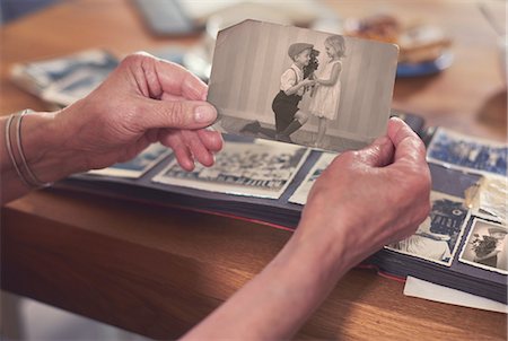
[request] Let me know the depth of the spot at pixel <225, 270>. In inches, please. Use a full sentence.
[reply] In camera coordinates, the spot at pixel <225, 270> has a depth of 33 inches.
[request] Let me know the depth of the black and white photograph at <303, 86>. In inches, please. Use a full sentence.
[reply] In camera coordinates, the black and white photograph at <303, 86> has a depth of 33 inches.
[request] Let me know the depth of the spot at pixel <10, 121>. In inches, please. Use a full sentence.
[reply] In camera coordinates, the spot at pixel <10, 121> has a depth of 37 inches.
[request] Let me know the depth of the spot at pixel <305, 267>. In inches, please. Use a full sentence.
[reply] In camera coordinates, the spot at pixel <305, 267> has a depth of 29 inches.
